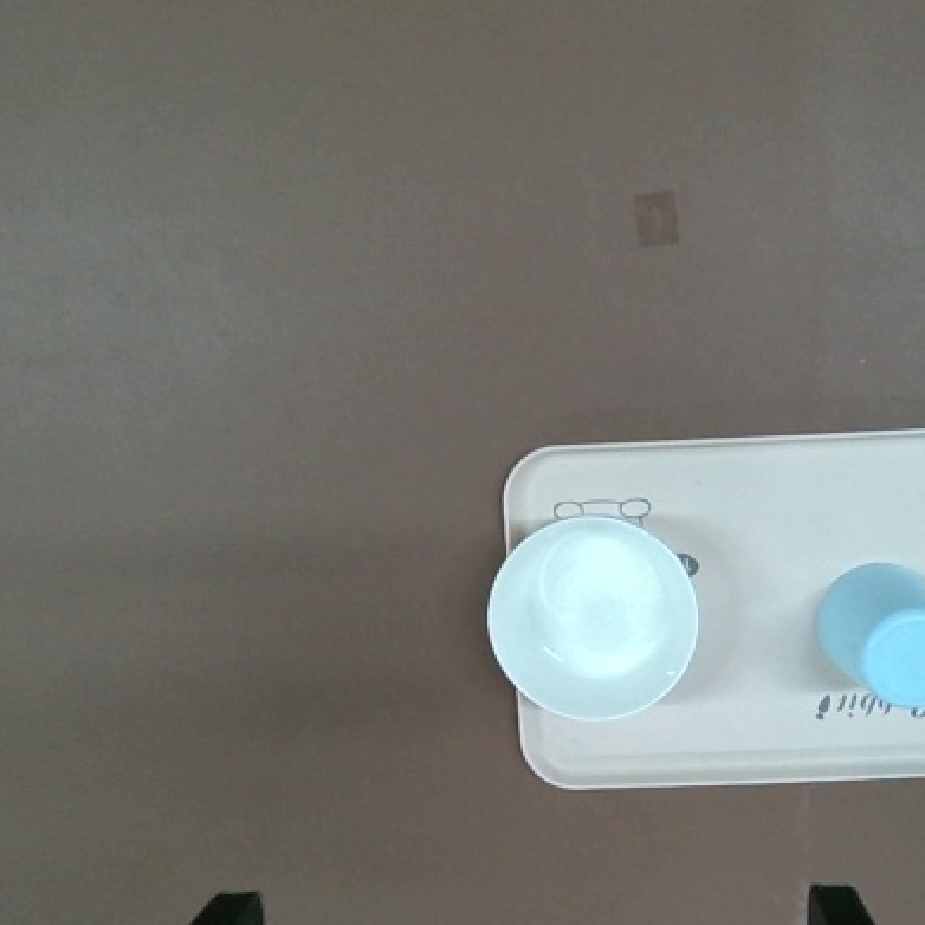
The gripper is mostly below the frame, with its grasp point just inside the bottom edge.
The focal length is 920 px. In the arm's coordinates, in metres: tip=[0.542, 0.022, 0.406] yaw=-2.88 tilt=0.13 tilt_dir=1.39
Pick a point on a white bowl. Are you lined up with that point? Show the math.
White bowl: at (594, 602)
Where the gripper would land: (615, 537)
Error right in the image ≈ -0.014 m
Error up in the image ≈ -0.043 m
Image right, in the arm's axes = (cos(yaw), sin(yaw)) = (cos(-2.88), sin(-2.88)) = (-0.966, -0.259)
Image up, in the arm's axes = (-sin(yaw), cos(yaw)) = (0.259, -0.966)
Move = error right × image right + error up × image up = -0.014 × (-0.966, -0.259) + (-0.043) × (0.259, -0.966) = (0.002, 0.045) m
Goal = tip + move = (0.542, 0.022) + (0.002, 0.045) = (0.544, 0.067) m
Length of the move = √(0.002² + 0.045²) = 0.045 m
Lined up (within 0.02 m)? 0.045 ≥ 0.02, so no
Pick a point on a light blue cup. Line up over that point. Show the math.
Light blue cup: at (888, 632)
Where the gripper would land: (615, 537)
Error right in the image ≈ 0.141 m
Error up in the image ≈ -0.040 m
Image right, in the arm's axes = (cos(yaw), sin(yaw)) = (cos(-2.88), sin(-2.88)) = (-0.966, -0.259)
Image up, in the arm's axes = (-sin(yaw), cos(yaw)) = (0.259, -0.966)
Move = error right × image right + error up × image up = 0.141 × (-0.966, -0.259) + (-0.040) × (0.259, -0.966) = (-0.147, 0.002) m
Goal = tip + move = (0.542, 0.022) + (-0.147, 0.002) = (0.395, 0.024) m
Length of the move = √((-0.147)² + 0.002²) = 0.147 m
Lined up before the move (within 0.02 m)? 0.147 ≥ 0.02, so no
